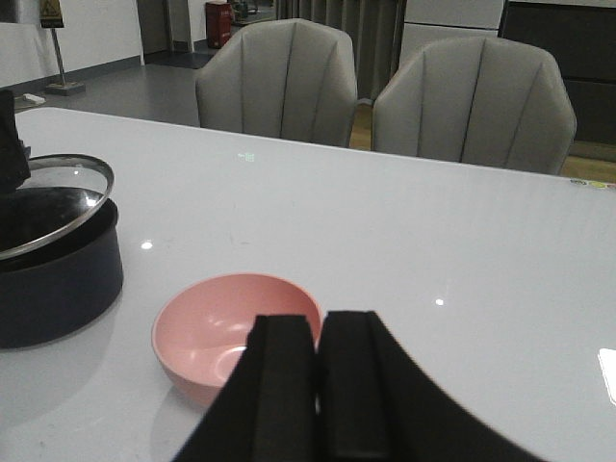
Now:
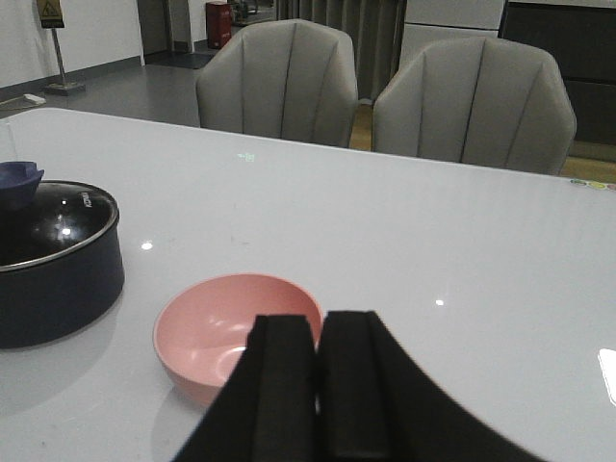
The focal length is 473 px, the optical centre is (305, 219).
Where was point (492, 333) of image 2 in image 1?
[492, 333]
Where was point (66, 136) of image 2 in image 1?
[66, 135]
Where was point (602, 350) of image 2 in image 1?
[602, 350]
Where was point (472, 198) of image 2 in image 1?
[471, 198]
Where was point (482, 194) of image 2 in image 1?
[482, 194]
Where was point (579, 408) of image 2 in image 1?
[580, 408]
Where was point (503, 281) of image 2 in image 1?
[503, 281]
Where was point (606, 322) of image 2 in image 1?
[607, 322]
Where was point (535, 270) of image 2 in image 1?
[535, 270]
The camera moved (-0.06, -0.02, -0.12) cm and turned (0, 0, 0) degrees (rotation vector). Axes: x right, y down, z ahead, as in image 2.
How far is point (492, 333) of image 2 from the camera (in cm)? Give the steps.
Same point in image 1: (492, 333)
Lens distortion: small
Corrected for the turn = (492, 333) rotated by (0, 0, 0) degrees = (492, 333)
Disparity in x = 492 − 492 = 0 px, too small to triangulate
Depth ≈ 46.6 cm
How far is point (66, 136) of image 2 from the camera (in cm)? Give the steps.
Same point in image 1: (66, 135)
Lens distortion: small
Corrected for the turn = (66, 135) rotated by (0, 0, 0) degrees = (66, 135)
Disparity in y = 135 − 136 = -1 px, too small to triangulate
Depth ≈ 92.6 cm
